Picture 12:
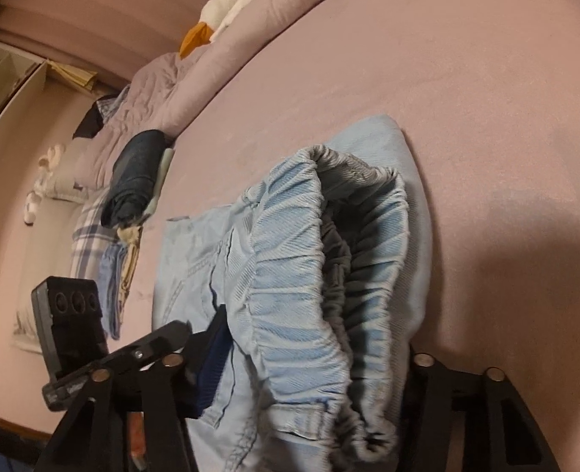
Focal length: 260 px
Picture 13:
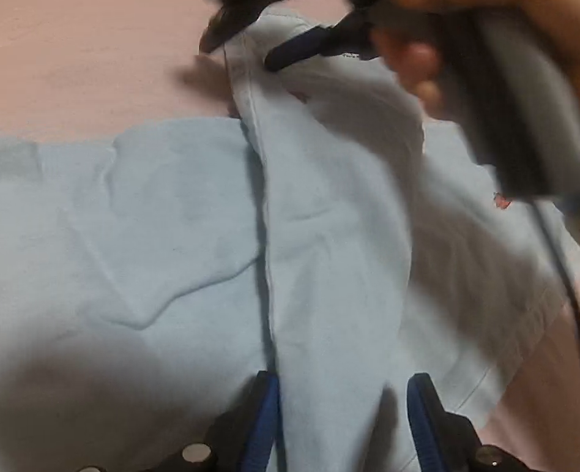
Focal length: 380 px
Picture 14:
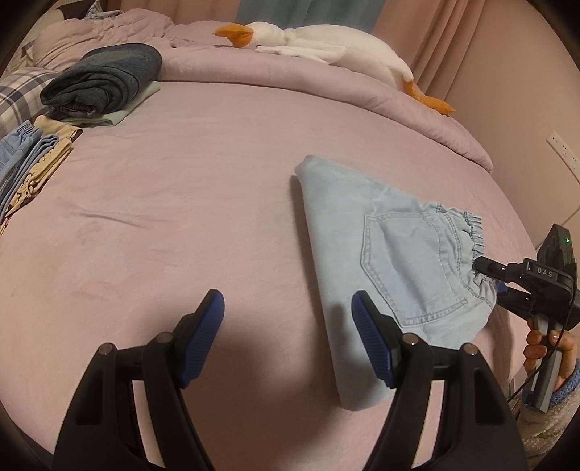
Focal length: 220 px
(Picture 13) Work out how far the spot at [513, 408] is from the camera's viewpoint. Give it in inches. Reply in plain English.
The spot at [513, 408] has a depth from the camera of 5.3 inches.
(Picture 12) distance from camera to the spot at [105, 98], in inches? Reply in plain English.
The distance between the lens and the spot at [105, 98] is 43.7 inches.
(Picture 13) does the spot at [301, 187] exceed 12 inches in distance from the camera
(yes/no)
No
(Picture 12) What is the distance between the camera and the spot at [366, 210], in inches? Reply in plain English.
The camera's distance to the spot at [366, 210] comes out to 3.9 inches.
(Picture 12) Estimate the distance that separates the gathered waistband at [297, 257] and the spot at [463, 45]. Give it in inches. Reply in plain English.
Going straight from the gathered waistband at [297, 257] to the spot at [463, 45] covers 6.9 inches.
